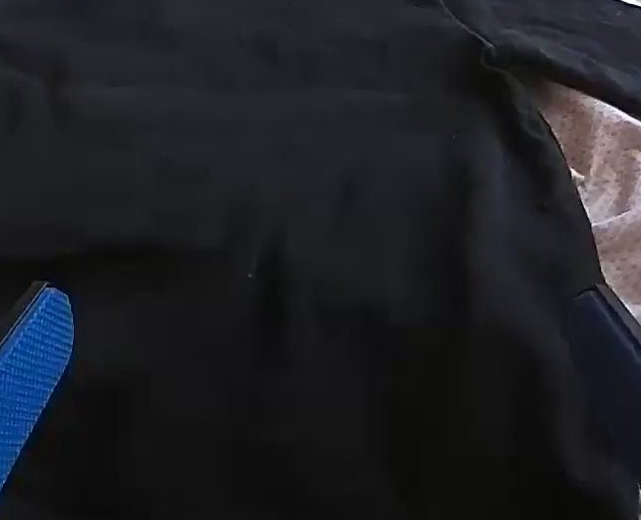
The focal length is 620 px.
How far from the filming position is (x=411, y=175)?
0.926 feet

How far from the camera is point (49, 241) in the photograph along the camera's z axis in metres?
0.265

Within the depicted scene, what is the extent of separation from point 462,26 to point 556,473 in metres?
0.271

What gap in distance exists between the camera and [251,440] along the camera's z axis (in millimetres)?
227

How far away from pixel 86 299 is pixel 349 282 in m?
0.113

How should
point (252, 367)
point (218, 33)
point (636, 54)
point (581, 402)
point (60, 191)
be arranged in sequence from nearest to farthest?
point (581, 402)
point (252, 367)
point (60, 191)
point (636, 54)
point (218, 33)

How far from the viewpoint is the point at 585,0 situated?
1.240 feet

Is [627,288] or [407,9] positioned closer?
[627,288]

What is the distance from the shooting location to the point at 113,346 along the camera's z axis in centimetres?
24.3

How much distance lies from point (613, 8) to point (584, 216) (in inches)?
8.37

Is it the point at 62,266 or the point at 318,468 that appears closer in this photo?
the point at 318,468

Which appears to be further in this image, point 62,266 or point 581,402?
point 62,266

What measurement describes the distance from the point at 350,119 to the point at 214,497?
0.197 meters

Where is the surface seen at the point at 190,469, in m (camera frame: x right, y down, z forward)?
(-0.049, 0.082, 0.224)

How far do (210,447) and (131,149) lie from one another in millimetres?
161

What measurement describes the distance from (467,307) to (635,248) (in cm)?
8.9

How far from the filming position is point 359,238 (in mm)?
262

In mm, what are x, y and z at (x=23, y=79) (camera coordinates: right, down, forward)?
(-196, -110, 356)

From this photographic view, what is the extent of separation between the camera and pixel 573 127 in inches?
11.70

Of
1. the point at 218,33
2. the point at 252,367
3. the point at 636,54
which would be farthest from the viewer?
the point at 218,33

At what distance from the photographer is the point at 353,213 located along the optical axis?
270 millimetres

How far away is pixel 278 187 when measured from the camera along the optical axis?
28.2cm

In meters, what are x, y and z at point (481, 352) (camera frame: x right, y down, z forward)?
(0.061, 0.037, 0.230)
